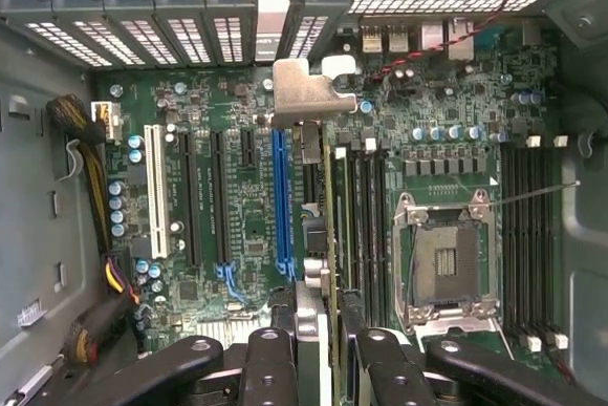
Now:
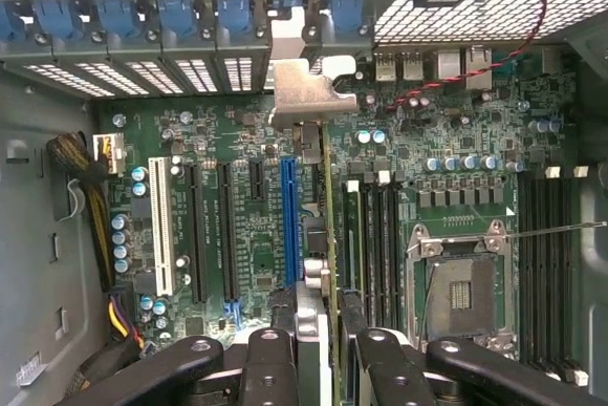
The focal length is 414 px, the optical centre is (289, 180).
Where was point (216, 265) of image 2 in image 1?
[209, 231]
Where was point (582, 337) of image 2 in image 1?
[563, 303]
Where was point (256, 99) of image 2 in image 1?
[248, 71]
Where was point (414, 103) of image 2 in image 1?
[400, 75]
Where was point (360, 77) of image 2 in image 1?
[348, 50]
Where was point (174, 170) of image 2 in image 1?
[169, 138]
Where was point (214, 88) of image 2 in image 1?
[207, 58]
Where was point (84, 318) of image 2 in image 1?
[82, 277]
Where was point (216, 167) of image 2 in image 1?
[209, 135]
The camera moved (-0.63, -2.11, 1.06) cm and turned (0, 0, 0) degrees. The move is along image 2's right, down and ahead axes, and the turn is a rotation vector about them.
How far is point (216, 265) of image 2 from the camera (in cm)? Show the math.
Match in image 1: (209, 231)
Lens distortion: small
Without the rotation = (209, 231) rotated by (0, 0, 0) degrees = (209, 231)
Disparity in y = 231 − 265 = -34 px
Pixels from centre = 231 − 180 = 51 px
Depth = (focal length × move down − pixels from centre × move ahead) ÷ disparity = (414 × (-2.11) − 51 × 1.06) ÷ (-34) = (-873.54 − 54.06) ÷ (-34) = -927.6 ÷ (-34) = 27.3 cm
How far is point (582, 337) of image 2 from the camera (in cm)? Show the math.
Match in image 1: (563, 303)
Lens distortion: small
Without the rotation = (563, 303) rotated by (0, 0, 0) degrees = (563, 303)
Disparity in y = 303 − 337 = -34 px
Pixels from centre = 303 − 180 = 123 px
Depth = (focal length × move down − pixels from centre × move ahead) ÷ disparity = (414 × (-2.11) − 123 × 1.06) ÷ (-34) = (-873.54 − 130.38) ÷ (-34) = -1003.92 ÷ (-34) = 29.5 cm
